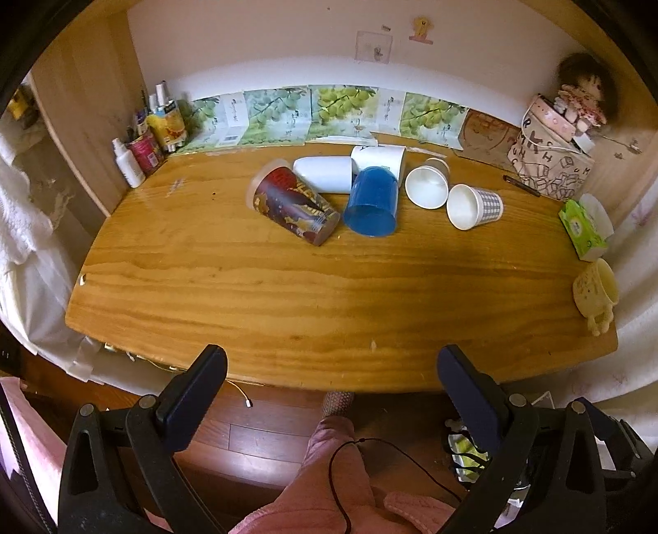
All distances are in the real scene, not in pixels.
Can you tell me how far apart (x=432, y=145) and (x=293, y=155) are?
0.311 meters

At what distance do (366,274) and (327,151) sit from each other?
0.917 feet

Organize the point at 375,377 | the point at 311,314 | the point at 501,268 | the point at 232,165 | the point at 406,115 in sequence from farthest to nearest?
the point at 406,115 > the point at 232,165 > the point at 501,268 > the point at 311,314 > the point at 375,377

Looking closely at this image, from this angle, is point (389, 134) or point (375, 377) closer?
point (375, 377)

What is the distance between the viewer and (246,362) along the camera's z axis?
0.265 meters

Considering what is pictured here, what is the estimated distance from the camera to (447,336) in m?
0.280

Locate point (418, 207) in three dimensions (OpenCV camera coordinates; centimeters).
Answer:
(14.4, -10.9, 38.3)

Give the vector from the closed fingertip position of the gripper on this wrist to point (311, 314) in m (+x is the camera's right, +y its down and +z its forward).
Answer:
(-0.021, 0.012, 0.165)

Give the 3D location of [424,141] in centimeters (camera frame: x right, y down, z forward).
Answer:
(21.7, -30.5, 49.0)

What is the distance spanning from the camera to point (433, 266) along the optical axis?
0.328 m

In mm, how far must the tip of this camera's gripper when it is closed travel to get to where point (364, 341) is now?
160

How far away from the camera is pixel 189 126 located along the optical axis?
49.9cm

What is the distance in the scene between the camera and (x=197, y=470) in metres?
0.701

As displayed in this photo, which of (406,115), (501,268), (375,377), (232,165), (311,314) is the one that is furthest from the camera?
(406,115)

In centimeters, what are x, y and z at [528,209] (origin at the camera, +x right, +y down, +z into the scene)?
(42.3, -13.8, 40.1)

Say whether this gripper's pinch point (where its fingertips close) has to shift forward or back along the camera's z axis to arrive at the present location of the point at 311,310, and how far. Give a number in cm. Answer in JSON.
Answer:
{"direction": "forward", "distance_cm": 16.7}

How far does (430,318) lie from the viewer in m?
0.293

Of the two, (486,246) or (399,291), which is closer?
(399,291)

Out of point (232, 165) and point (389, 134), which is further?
point (389, 134)

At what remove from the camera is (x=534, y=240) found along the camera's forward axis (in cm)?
36.1

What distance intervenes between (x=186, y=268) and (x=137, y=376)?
0.597 m

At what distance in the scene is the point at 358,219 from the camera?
328 mm

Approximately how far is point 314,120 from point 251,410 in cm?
98.7

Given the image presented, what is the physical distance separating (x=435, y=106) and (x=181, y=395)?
627 mm

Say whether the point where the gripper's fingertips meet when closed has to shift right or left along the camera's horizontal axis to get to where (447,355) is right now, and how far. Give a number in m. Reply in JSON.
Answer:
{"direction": "right", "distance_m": 0.050}

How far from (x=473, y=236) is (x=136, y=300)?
53.5 cm

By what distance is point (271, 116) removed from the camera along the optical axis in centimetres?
49.9
